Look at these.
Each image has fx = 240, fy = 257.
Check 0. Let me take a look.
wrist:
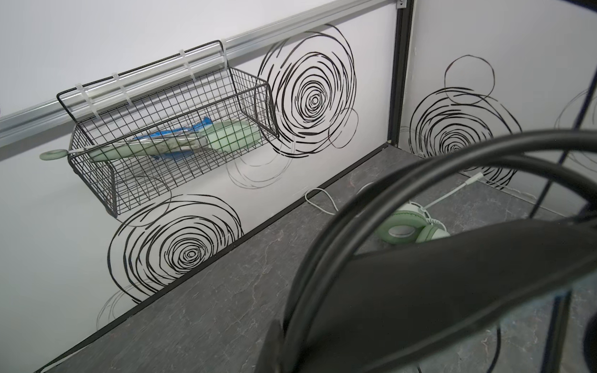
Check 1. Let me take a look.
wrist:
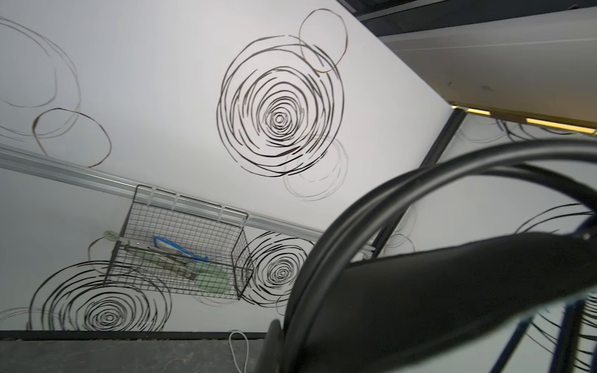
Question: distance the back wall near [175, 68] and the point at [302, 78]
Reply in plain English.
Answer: approx 27.4 centimeters

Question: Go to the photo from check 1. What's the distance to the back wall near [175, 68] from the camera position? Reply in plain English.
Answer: Close to 47.6 centimeters.

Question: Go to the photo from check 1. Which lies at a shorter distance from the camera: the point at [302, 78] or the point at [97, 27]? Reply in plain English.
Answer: The point at [97, 27], it seems.

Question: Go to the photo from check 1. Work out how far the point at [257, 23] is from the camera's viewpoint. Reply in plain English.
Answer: 49.6 centimeters, roughly.

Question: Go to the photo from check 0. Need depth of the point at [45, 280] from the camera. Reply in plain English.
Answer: 45.8 centimeters, roughly.

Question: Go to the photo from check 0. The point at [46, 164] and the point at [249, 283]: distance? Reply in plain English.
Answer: About 42.8 centimeters, straight-line.

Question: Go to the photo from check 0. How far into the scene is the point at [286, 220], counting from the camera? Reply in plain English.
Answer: Maybe 67.5 centimeters.

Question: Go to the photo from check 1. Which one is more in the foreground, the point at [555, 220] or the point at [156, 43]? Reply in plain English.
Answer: The nearer one is the point at [156, 43].

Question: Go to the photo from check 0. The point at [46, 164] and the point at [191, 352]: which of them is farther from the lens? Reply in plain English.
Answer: Looks like the point at [191, 352].

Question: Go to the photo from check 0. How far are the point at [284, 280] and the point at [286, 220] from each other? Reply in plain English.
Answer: Straight line: 17.4 centimeters.

